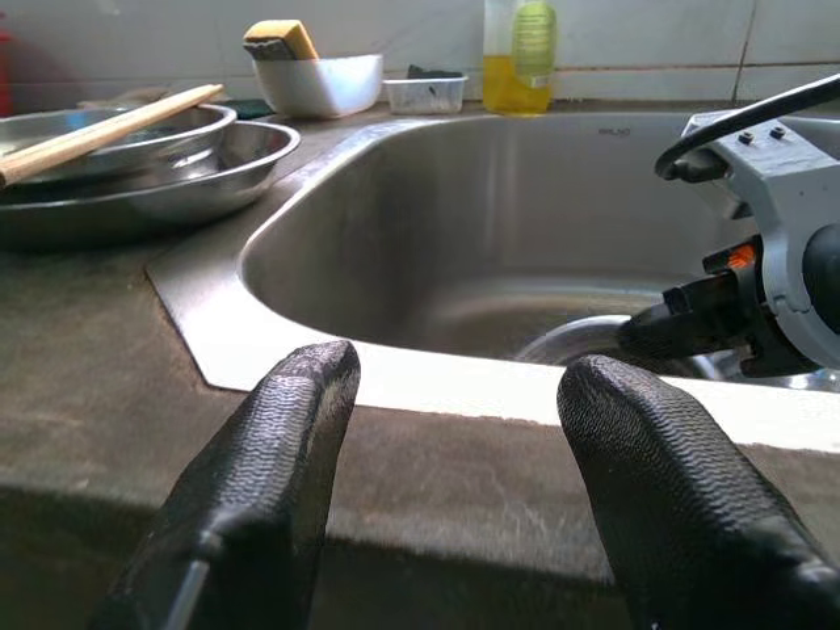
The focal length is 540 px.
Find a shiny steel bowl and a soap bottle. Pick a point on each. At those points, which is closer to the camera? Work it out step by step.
Shiny steel bowl: at (200, 134), depth ~ 24.0 cm
Soap bottle: at (520, 26), depth ~ 49.6 cm
Depths: 24.0 < 49.6
Closer to the camera: shiny steel bowl
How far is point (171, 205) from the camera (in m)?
0.235
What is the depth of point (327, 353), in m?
0.097
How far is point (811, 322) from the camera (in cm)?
19.5
